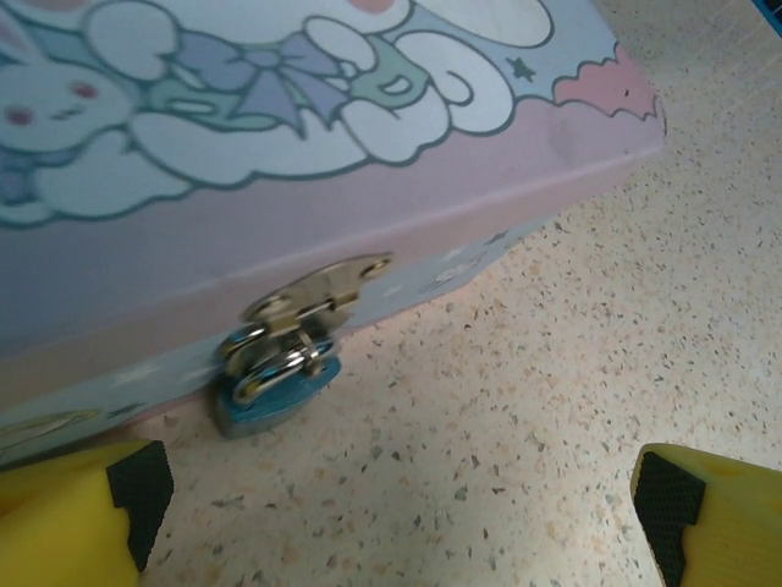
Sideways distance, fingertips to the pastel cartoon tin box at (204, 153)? Left by 0.022 m
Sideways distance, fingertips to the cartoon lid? Left by 0.010 m
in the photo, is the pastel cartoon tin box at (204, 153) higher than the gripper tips Yes
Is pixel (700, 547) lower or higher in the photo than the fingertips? Lower
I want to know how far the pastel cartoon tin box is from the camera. 0.054 m
